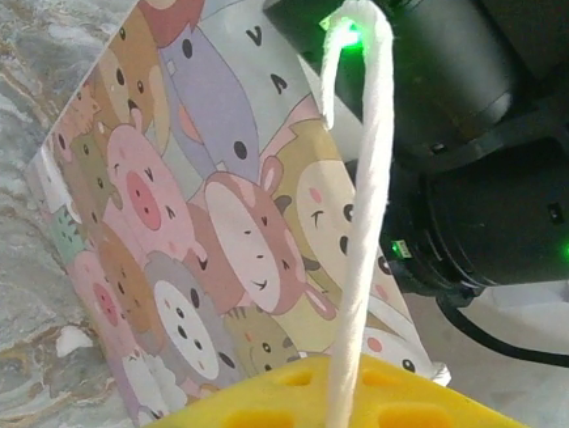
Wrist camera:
(1) Could you work out the distance between the point at <281, 166> and the cartoon-animal gift bag @ <165, 216>? In cm, please.
Solution: 8.2
(2) Need depth of the point at <546, 164> from the camera. In cm, please.
Solution: 12.7
(3) When you look at this photo, can you tell me which of the two, the point at <15, 390> or the cartoon-animal gift bag @ <165, 216>, is positioned farther away from the camera that took it?
Solution: point at <15, 390>
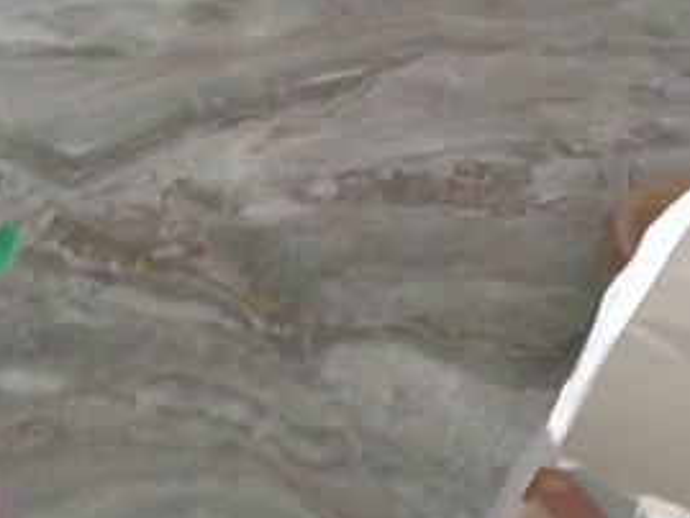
(4) Could you work out the distance between the point at <545, 452> and the point at <211, 421>? In cm, please.
Solution: 30.4
(5) Need depth of the point at <137, 34> from the camera. In cm, please.
Solution: 63.2
(6) When you look at this photo, can you tell me which of the two, the point at <632, 167> or the point at <96, 234>, is positioned farther away from the camera that took it?
Solution: point at <632, 167>
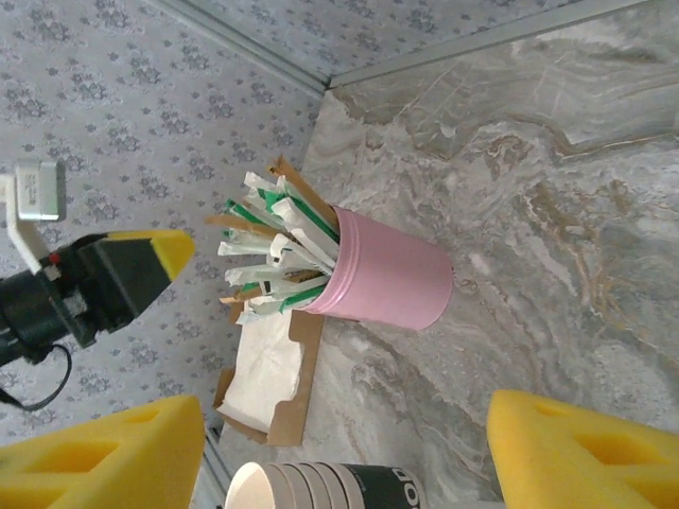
(7) Could you work out the distance between the point at <444, 194> and the point at <343, 480>? In cm, please.
Solution: 32.2
(8) Need depth of the point at <20, 347> from the camera. In cm, please.
Solution: 28.2
(9) When you look at this photo, can you tell me which of the two, the point at <54, 401> or the point at <542, 287>, is positioned farther away from the camera that took it?
Solution: point at <54, 401>
